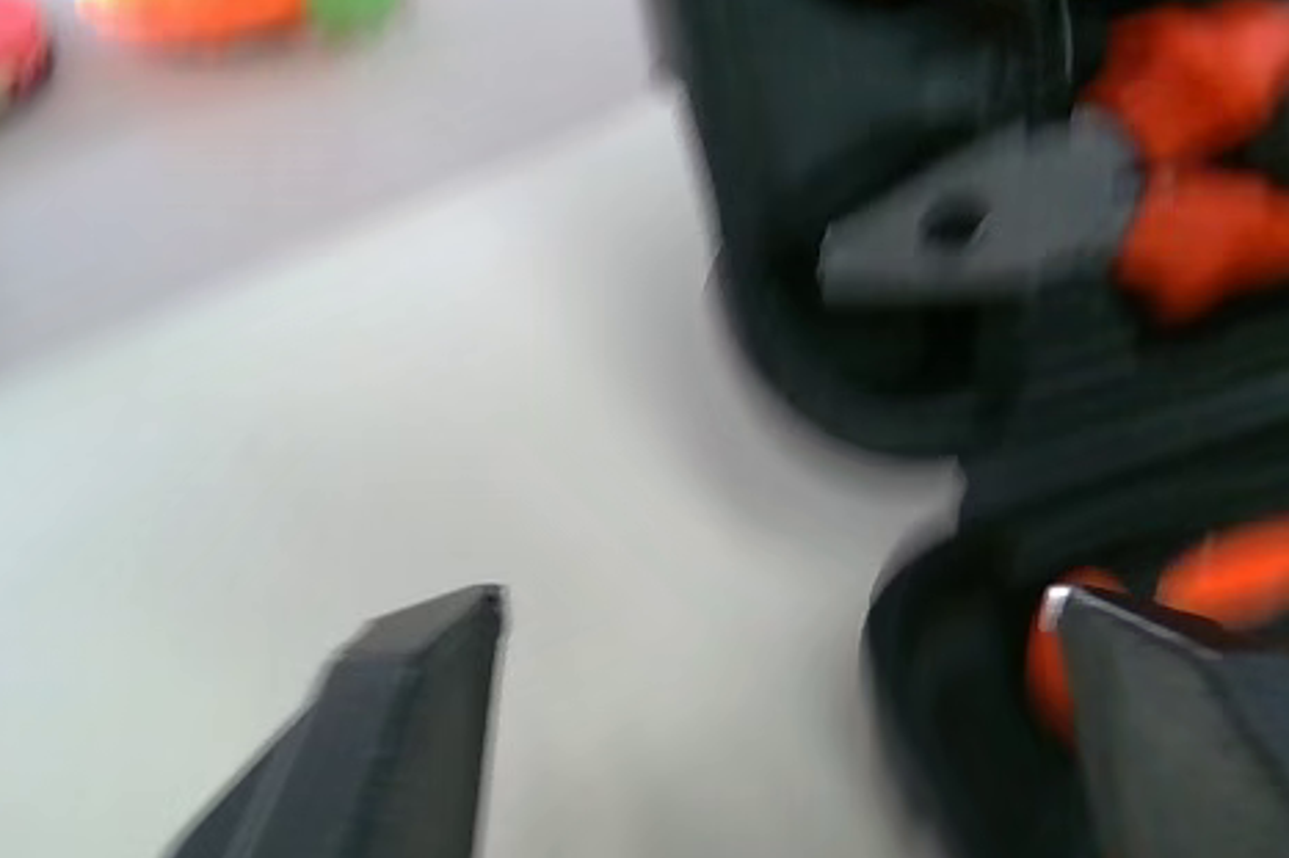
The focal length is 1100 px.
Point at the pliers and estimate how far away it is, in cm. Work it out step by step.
Position in the image: (1113, 191)
Opposite edges: (1175, 8), (1244, 292)
Span in pixels = √((1244 − 1175)² + (292 − 8)²) = 292 px
Real span ≈ 4.3 cm
Distance = focal length × real span / span in pixels = 1100 × 4.3 / 292 = 16.2 cm
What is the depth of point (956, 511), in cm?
15.8
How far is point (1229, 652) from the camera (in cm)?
8.0
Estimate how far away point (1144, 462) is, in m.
0.160
